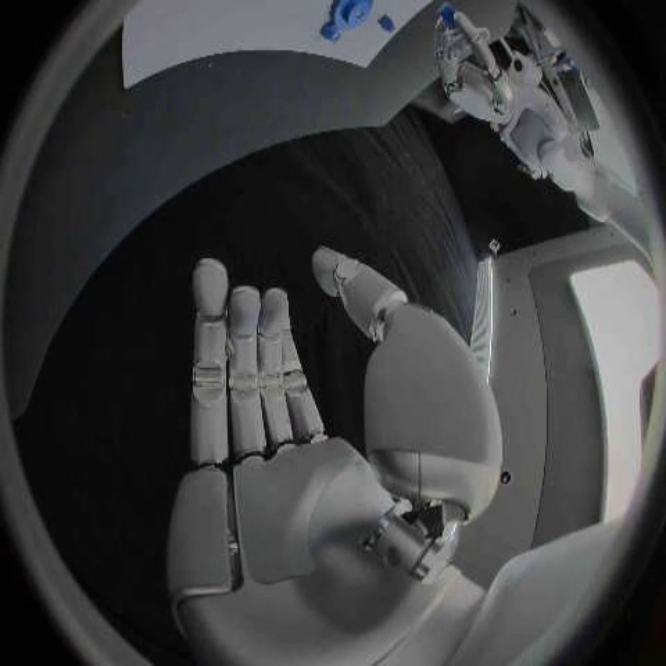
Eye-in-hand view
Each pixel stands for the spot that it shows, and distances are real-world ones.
Query: How far does the spot at pixel (181, 181) sit from the spot at pixel (204, 161)?
Result: 4.5 centimeters
Query: What is the distance between the camera and the spot at pixel (204, 161)?
Result: 21.0 centimeters
Query: Is the spot at pixel (181, 181) less than 8 centimeters away from where the picture was taken? (yes/no)
Result: no
Query: Checking: how far is the spot at pixel (211, 165) from my camera right now?
Result: 23.1 centimeters
